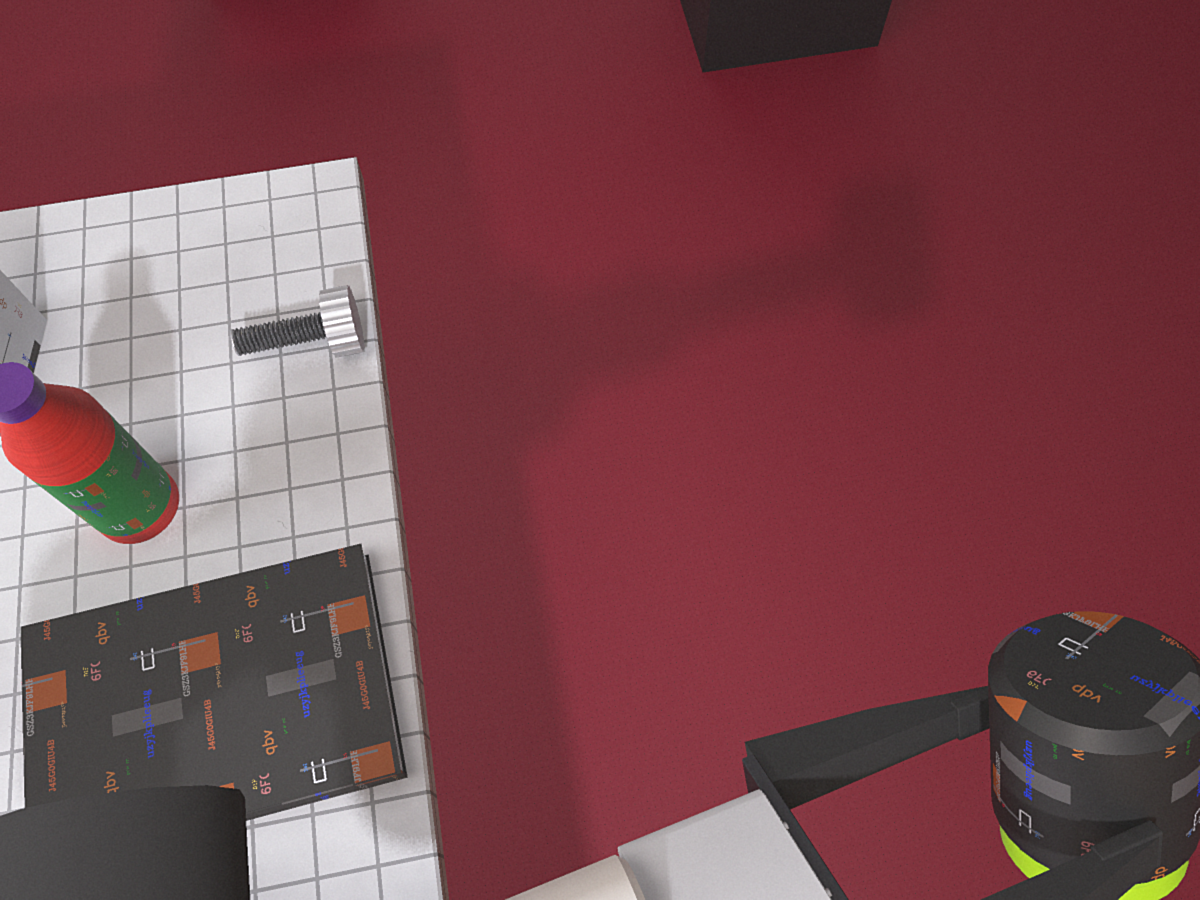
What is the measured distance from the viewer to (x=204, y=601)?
0.633m

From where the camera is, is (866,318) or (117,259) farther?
(866,318)

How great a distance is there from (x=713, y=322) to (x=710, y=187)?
266 millimetres

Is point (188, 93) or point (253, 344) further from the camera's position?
point (188, 93)

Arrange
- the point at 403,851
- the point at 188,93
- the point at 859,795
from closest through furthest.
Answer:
1. the point at 403,851
2. the point at 859,795
3. the point at 188,93

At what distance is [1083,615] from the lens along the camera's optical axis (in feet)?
1.376

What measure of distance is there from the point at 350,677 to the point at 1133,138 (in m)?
1.708

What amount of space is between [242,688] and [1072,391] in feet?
4.425

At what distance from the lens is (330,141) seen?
5.814ft

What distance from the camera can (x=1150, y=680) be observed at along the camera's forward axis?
382 millimetres

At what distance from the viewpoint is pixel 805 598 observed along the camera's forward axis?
56.03 inches

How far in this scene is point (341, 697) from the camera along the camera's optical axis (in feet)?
1.993

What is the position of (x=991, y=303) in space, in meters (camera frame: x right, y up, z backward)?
(0.622, 0.233, -1.624)

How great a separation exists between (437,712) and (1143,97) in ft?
5.200

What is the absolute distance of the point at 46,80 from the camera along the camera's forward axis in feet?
6.024

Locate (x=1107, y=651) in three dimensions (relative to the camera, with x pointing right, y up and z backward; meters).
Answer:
(0.198, -0.079, -0.399)

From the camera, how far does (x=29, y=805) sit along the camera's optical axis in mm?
583
